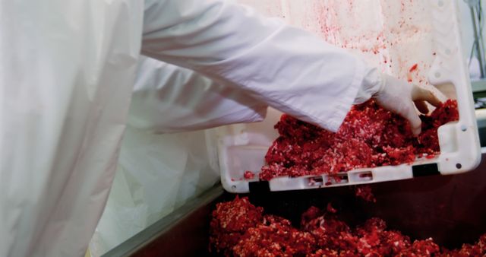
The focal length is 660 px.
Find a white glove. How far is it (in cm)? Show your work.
Location: (397, 96)
Edge pixels: (363, 82), (437, 106)
Apparent size = sqrt((437 - 363)^2 + (106 - 82)^2) = 78 px
True size: about 17.0 cm
Depth = focal length * true size / apparent size = 660 * 17.0 / 78 = 143.8 cm
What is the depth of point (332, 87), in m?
1.329
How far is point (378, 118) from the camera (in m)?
1.499
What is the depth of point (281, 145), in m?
1.570
